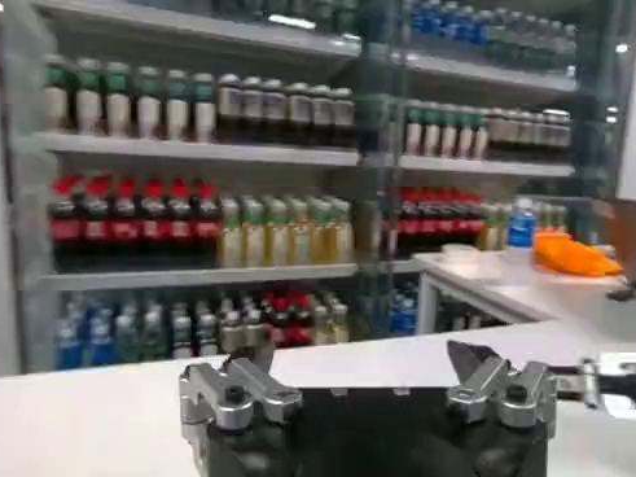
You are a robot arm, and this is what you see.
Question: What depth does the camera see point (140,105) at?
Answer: 1.16 m

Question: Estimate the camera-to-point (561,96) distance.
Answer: 1.70 m

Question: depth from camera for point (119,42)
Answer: 1.33 m

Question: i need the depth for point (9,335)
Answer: 1.04 m

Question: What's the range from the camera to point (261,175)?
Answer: 1.58 m

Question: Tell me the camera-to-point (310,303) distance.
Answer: 1.45 m

